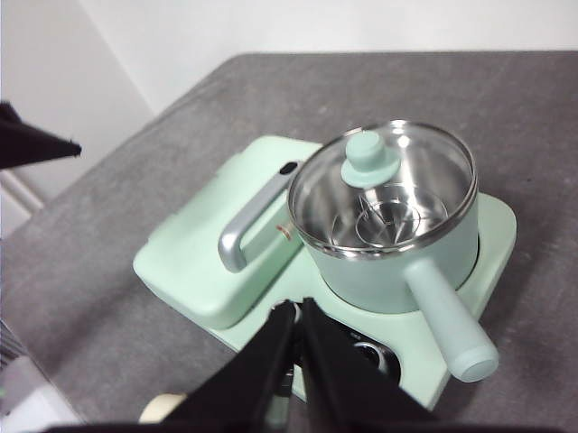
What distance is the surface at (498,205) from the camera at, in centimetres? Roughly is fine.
39 centimetres
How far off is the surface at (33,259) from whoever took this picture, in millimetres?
703 millimetres
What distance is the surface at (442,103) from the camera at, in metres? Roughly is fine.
0.63 metres
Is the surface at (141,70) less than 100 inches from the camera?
yep
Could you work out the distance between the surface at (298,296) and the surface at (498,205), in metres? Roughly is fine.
0.21 metres
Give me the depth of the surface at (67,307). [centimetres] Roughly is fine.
59 centimetres
